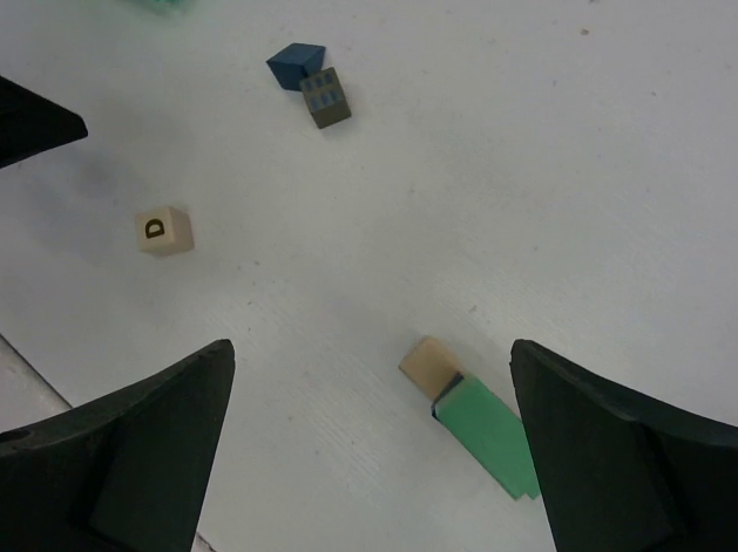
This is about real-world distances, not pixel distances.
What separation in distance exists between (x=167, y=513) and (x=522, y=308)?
0.913ft

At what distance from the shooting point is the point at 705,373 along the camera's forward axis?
1.003ft

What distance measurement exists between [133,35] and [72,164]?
11.9 cm

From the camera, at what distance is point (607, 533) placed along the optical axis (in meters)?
0.086

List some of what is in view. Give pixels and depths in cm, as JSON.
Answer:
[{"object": "green block", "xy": [487, 435], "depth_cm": 22.8}]

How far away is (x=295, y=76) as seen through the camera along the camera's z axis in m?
0.343

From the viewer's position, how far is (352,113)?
1.157 feet

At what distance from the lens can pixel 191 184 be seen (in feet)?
1.206

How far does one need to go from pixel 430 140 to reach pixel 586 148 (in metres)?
0.111

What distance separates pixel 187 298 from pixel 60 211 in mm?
136

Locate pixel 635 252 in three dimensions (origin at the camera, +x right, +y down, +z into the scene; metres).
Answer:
(0.189, -0.017, 0.321)

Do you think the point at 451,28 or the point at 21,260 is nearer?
the point at 451,28

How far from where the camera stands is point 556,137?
329mm

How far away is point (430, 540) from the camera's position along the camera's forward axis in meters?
0.322

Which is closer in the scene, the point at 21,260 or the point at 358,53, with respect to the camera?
the point at 358,53

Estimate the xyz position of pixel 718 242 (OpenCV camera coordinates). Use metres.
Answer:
(0.243, -0.024, 0.313)

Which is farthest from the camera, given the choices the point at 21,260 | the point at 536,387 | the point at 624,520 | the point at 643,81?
the point at 21,260

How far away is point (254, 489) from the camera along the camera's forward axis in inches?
13.45
